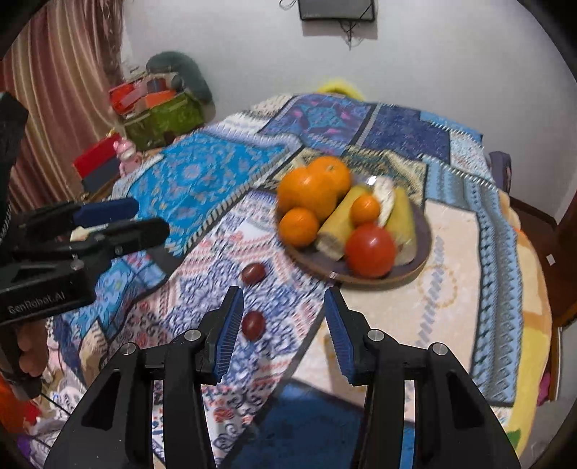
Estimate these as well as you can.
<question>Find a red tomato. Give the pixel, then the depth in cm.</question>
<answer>(370, 251), 18 cm</answer>
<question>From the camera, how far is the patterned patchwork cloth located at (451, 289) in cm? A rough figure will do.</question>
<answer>19 cm.</answer>
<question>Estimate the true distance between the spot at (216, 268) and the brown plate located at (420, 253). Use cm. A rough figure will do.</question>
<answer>22 cm.</answer>
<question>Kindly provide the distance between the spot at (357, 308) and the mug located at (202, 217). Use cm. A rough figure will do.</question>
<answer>Not visible.</answer>
